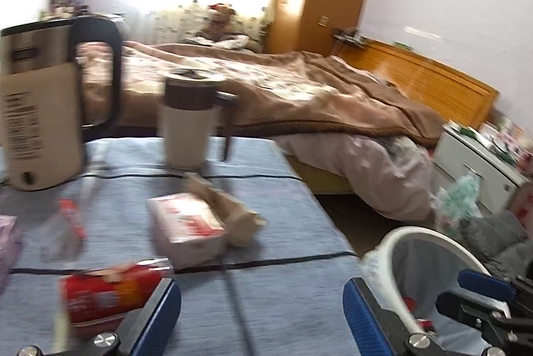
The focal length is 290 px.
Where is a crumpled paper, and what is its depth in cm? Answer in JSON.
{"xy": [232, 209], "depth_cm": 28.2}
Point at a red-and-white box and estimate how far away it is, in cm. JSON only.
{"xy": [190, 230], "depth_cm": 26.2}
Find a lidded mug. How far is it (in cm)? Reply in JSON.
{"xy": [190, 120], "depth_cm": 36.1}
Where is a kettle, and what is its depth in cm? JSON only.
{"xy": [45, 110], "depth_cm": 26.3}
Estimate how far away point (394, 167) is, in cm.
95.2
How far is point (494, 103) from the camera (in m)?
0.99
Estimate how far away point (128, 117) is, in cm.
66.4
